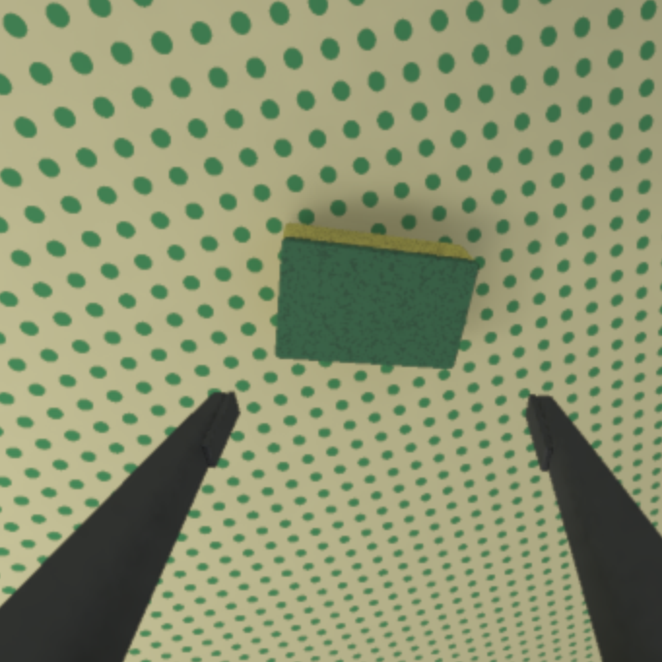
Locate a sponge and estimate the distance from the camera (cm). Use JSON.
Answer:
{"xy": [371, 297], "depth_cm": 24.6}

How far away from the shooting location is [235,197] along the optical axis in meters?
0.256

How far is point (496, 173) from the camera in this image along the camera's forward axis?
0.251 meters

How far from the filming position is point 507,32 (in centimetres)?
22.2

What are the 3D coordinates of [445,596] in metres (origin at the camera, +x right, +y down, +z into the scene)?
(0.108, 0.242, 0.415)

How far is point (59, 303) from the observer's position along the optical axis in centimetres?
28.1

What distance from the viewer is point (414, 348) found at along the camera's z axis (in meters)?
0.260

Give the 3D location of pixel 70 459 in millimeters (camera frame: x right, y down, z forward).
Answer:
(-155, 80, 327)

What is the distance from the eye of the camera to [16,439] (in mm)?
319

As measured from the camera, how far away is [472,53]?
226 mm

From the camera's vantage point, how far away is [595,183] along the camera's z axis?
253 millimetres
